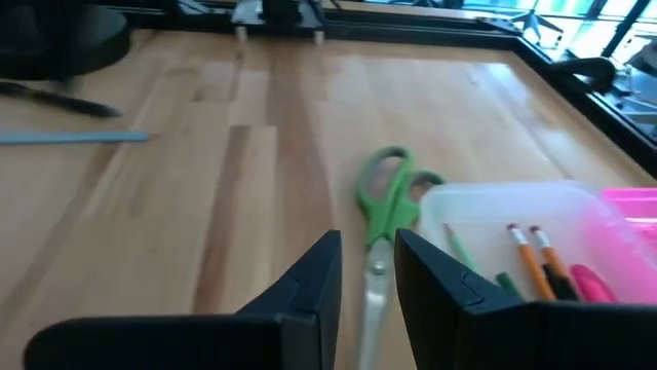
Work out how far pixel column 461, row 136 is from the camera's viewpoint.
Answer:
0.343 m.
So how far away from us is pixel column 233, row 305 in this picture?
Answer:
0.194 m.
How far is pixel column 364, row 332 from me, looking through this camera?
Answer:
0.190 m.
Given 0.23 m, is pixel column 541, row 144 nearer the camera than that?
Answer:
No.
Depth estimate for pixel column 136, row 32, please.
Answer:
0.447 m.
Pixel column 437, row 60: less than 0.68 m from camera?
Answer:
Yes.
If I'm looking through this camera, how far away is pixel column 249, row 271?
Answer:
0.211 m.
